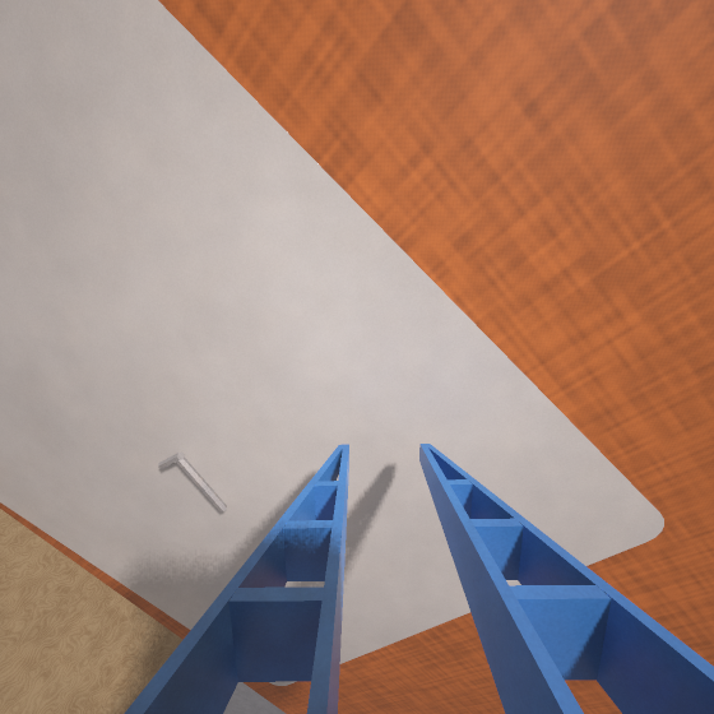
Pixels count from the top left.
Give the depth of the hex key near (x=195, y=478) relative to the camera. Approx. 6.4 in.
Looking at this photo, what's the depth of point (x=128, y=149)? Approx. 4.3 in.
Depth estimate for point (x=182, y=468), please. Approx. 6.3 in.
